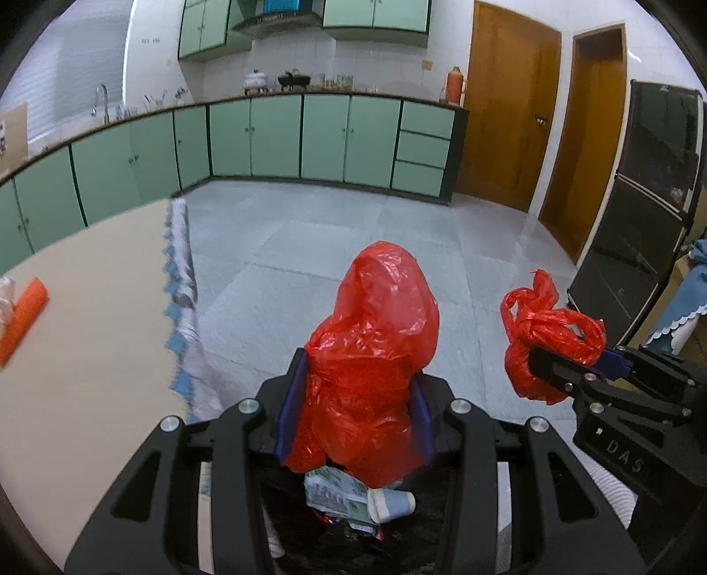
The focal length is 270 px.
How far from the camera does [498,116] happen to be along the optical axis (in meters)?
1.81

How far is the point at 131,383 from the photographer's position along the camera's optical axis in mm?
123

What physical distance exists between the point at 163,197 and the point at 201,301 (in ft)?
4.53

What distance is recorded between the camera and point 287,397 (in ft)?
0.27

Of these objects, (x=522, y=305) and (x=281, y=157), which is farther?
(x=281, y=157)

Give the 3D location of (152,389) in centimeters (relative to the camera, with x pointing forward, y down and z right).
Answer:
(12.5, 6.1, -12.6)

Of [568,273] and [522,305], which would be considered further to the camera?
[568,273]

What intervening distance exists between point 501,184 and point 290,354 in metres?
2.44

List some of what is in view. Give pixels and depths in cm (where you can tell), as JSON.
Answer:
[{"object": "tall black appliance", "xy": [640, 212]}, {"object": "beige table", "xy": [89, 353]}, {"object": "crumpled red plastic bag", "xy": [375, 336], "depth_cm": 9.7}]

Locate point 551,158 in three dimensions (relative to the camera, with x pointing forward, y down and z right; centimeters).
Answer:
(181.2, -122.6, 180.8)

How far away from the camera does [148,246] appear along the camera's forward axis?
0.24m

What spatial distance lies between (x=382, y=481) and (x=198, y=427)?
0.265 ft

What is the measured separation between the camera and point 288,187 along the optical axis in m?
1.97

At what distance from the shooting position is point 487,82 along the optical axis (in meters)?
1.64

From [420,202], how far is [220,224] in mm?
1394

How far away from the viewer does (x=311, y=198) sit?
1795mm

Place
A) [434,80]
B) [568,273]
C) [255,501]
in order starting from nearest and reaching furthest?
1. [255,501]
2. [568,273]
3. [434,80]

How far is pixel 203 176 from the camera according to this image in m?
2.04
